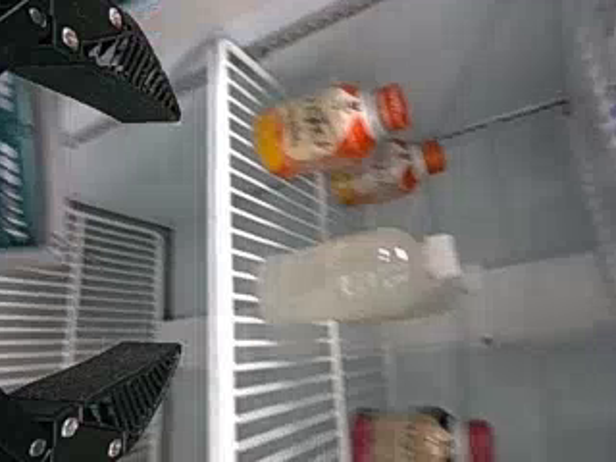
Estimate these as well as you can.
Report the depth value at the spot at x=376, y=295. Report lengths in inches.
11.6 inches

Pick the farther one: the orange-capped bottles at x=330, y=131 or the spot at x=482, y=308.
the spot at x=482, y=308

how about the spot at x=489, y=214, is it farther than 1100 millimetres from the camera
nope

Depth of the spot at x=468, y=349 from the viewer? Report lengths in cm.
53.7 centimetres

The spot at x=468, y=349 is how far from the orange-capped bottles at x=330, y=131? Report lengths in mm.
364 millimetres

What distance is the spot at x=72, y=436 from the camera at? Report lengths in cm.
11.0 centimetres

